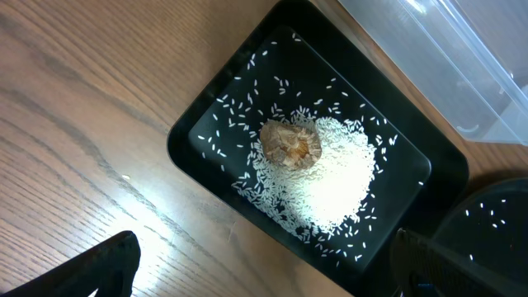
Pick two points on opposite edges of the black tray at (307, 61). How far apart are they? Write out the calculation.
Actual size ~ 29.0 cm
Edge pixels: (223, 68), (430, 234)
Size in the image = sqrt((430 - 223)**2 + (234 - 68)**2) = 265 px
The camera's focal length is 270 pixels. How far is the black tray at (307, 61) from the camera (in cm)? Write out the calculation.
Depth = focal length * actual size / size in the image = 270 * 29.0 / 265 = 29.5 cm
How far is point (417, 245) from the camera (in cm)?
8.0
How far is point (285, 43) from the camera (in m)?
0.276
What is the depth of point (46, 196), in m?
0.237
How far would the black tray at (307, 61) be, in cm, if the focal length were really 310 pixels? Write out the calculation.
Depth = focal length * actual size / size in the image = 310 * 29.0 / 265 = 33.9 cm
